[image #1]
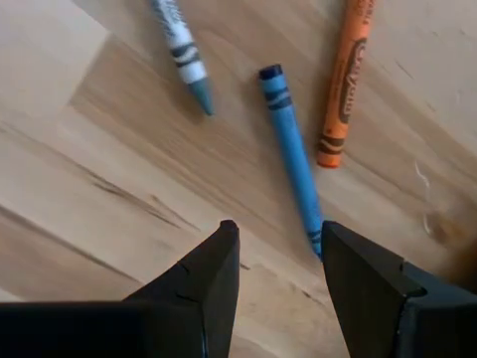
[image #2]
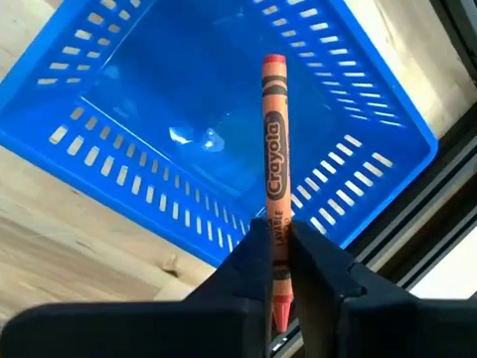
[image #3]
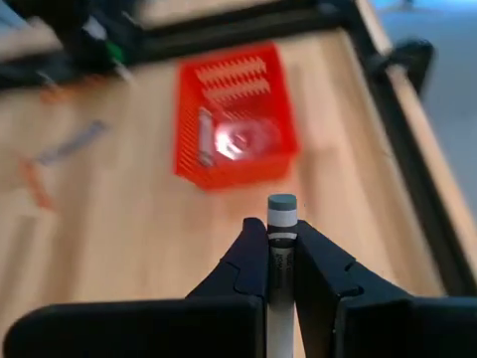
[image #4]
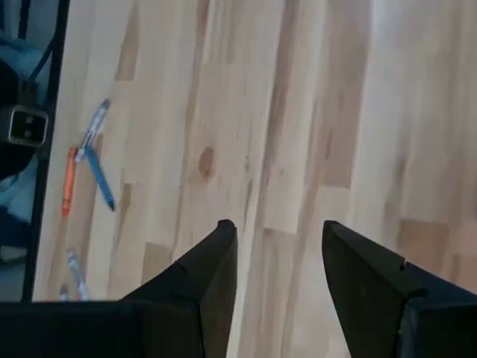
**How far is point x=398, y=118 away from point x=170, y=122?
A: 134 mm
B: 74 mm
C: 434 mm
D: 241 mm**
D

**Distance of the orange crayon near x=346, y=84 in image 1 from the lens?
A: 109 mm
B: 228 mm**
A

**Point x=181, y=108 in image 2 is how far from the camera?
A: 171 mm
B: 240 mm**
A

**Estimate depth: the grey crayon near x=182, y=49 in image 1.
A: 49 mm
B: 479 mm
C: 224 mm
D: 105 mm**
D

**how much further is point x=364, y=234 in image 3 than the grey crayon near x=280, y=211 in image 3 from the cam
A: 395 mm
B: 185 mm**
B

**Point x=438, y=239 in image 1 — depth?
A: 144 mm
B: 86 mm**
A

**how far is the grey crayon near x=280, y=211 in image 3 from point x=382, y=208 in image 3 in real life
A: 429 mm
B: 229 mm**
B

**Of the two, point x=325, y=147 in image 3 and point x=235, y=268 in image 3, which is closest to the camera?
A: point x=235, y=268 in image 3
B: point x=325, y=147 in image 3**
A

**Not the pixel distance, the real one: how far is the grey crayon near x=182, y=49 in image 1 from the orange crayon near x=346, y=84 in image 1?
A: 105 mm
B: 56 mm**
B

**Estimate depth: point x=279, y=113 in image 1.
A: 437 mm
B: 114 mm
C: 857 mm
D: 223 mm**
B

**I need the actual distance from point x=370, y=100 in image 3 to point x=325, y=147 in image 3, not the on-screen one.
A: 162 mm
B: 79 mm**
B

